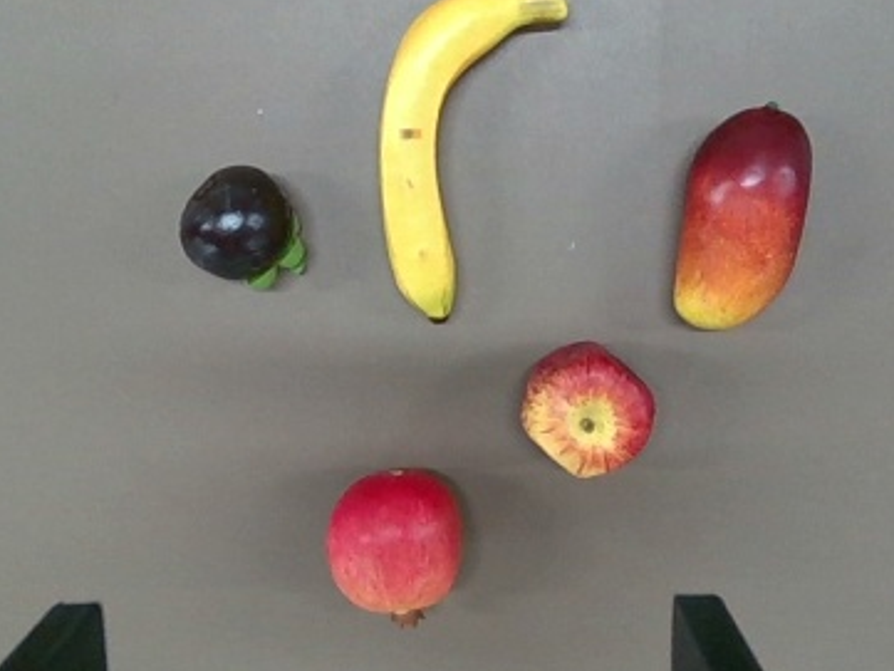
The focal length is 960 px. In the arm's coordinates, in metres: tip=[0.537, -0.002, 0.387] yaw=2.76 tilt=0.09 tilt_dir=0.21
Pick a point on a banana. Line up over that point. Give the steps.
Banana: pixel (474, 18)
Where the gripper would land: (488, 272)
Error right in the picture: about -0.005 m
Error up in the picture: about 0.140 m
Picture right, in the arm's axes = (cos(yaw), sin(yaw)) = (cos(2.76), sin(2.76)) = (-0.928, 0.372)
Picture up, in the arm's axes = (-sin(yaw), cos(yaw)) = (-0.372, -0.928)
Move = error right * picture right + error up * picture up = -0.005 * (-0.928, 0.372) + 0.140 * (-0.372, -0.928) = (-0.047, -0.132) m
New position = tip + move = (0.537, -0.002) + (-0.047, -0.132) = (0.490, -0.134) m
Distance to move = sqrt((-0.047)^2 + (-0.132)^2) = 0.140 m
Lined up already (within 0.02 m)? 0.140 >= 0.02, so no
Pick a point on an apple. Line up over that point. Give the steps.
Apple: pixel (588, 409)
Where the gripper would land: (488, 272)
Error right in the picture: about 0.054 m
Error up in the picture: about -0.064 m
Picture right, in the arm's axes = (cos(yaw), sin(yaw)) = (cos(2.76), sin(2.76)) = (-0.928, 0.372)
Picture up, in the arm's axes = (-sin(yaw), cos(yaw)) = (-0.372, -0.928)
Move = error right * picture right + error up * picture up = 0.054 * (-0.928, 0.372) + (-0.064) * (-0.372, -0.928) = (-0.026, 0.079) m
New position = tip + move = (0.537, -0.002) + (-0.026, 0.079) = (0.511, 0.077) m
Distance to move = sqrt((-0.026)^2 + 0.079^2) = 0.083 m
Lined up already (within 0.02 m)? 0.083 >= 0.02, so no
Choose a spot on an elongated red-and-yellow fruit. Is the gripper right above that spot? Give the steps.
Elongated red-and-yellow fruit: pixel (749, 186)
Where the gripper would land: (488, 272)
Error right in the picture: about 0.134 m
Error up in the picture: about 0.052 m
Picture right, in the arm's axes = (cos(yaw), sin(yaw)) = (cos(2.76), sin(2.76)) = (-0.928, 0.372)
Picture up, in the arm's axes = (-sin(yaw), cos(yaw)) = (-0.372, -0.928)
Move = error right * picture right + error up * picture up = 0.134 * (-0.928, 0.372) + 0.052 * (-0.372, -0.928) = (-0.144, 0.002) m
New position = tip + move = (0.537, -0.002) + (-0.144, 0.002) = (0.393, 0.000) m
Distance to move = sqrt((-0.144)^2 + 0.002^2) = 0.144 m
Lined up (within 0.02 m)? 0.144 >= 0.02, so no
